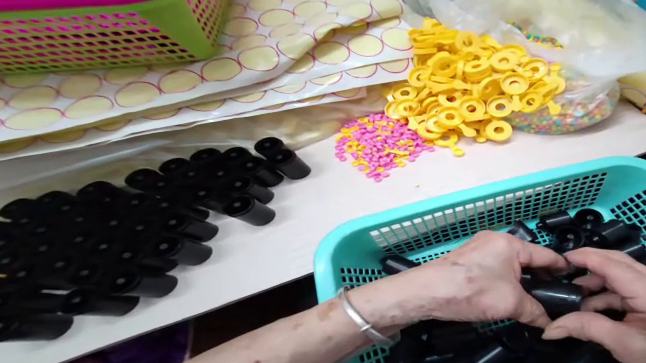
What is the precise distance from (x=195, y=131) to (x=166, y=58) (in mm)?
96

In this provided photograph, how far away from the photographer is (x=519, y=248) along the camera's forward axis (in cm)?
16.9

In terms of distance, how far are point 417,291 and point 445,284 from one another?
17mm

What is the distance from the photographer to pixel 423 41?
15.74 inches

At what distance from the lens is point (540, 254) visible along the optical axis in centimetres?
17.1

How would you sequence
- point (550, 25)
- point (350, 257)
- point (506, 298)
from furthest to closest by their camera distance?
1. point (550, 25)
2. point (350, 257)
3. point (506, 298)

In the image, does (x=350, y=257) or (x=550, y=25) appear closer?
(x=350, y=257)

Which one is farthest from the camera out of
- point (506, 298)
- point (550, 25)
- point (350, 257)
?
point (550, 25)

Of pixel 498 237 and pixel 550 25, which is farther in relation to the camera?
pixel 550 25

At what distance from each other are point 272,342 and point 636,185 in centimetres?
35.8

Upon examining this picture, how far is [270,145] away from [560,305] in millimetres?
366

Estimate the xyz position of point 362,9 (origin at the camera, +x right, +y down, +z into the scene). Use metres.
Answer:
(0.048, -0.270, 0.418)

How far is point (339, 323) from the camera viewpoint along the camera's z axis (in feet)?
0.622

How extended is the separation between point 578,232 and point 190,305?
39.8cm

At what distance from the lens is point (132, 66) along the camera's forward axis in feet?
1.507

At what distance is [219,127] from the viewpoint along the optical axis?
46.0cm

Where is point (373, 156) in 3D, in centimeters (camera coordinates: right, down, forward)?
(5.7, -4.0, 39.8)

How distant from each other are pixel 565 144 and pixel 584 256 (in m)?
0.231

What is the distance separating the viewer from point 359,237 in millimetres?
301

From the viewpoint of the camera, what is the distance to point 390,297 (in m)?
0.182

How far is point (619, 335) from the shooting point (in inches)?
4.98

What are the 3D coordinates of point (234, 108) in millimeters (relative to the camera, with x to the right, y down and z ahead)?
(-85, -104, 432)
